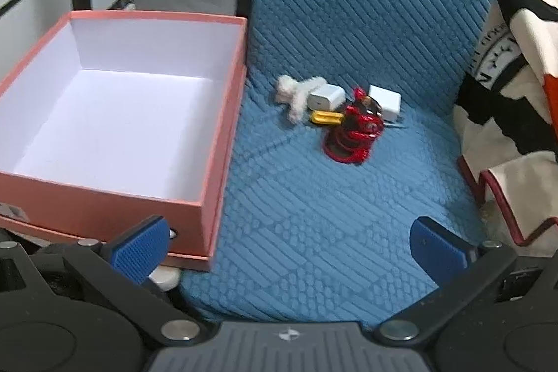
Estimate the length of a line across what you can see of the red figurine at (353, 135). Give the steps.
True size ~ 10.2 cm
Endpoints: (337, 161), (375, 101)
Apparent size = sqrt((375 - 337)**2 + (161 - 101)**2) = 71 px
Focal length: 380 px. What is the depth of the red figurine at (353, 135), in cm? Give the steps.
Depth = focal length * true size / apparent size = 380 * 10.2 / 71 = 54.6 cm
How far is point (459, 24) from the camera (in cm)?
54.2
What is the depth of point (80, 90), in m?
0.58
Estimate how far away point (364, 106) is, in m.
0.50
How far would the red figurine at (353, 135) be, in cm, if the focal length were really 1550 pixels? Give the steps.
Depth = focal length * true size / apparent size = 1550 * 10.2 / 71 = 222.7 cm
